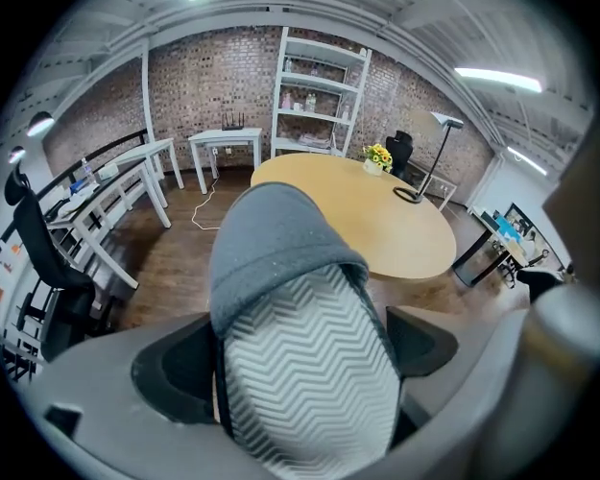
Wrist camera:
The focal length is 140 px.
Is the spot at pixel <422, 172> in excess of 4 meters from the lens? no
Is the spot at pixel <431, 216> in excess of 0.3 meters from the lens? yes
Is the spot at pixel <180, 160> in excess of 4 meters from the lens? no
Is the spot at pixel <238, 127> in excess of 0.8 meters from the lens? yes
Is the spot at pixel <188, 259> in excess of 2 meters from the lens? no
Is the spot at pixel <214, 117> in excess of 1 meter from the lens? yes
